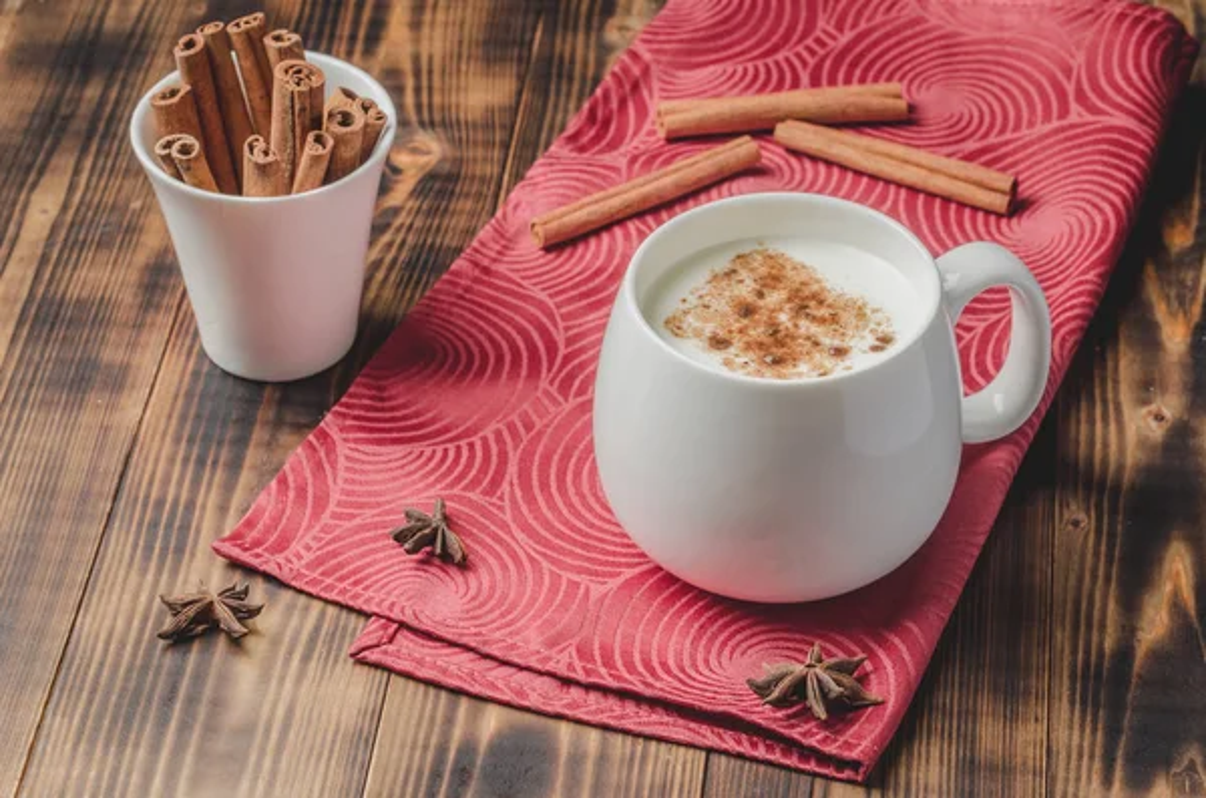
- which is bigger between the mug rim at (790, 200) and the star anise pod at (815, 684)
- Probably the mug rim.
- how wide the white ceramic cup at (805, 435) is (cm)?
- Approximately 12.0 cm.
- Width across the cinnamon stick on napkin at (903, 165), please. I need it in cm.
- Approximately 1.2 cm.
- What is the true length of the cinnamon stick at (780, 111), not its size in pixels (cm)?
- It's about 8.0 cm long.
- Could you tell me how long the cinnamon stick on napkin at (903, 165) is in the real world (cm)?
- Roughly 7.7 cm.
